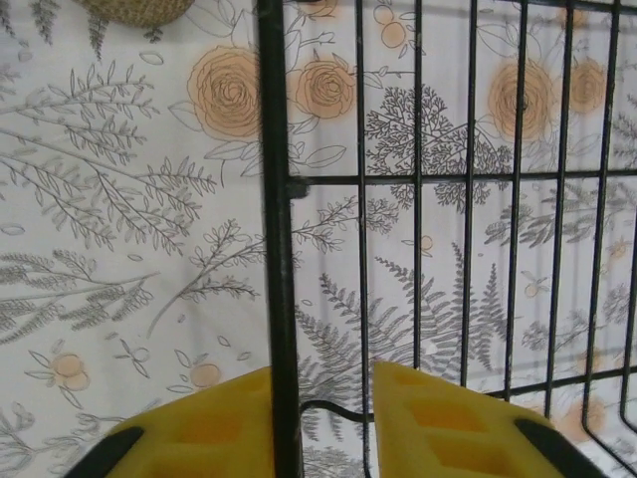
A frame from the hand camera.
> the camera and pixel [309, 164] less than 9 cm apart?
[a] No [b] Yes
[a] No
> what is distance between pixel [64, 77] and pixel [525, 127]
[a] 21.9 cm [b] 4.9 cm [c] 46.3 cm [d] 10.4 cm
[a] 21.9 cm
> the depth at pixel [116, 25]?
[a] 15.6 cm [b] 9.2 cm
[a] 15.6 cm
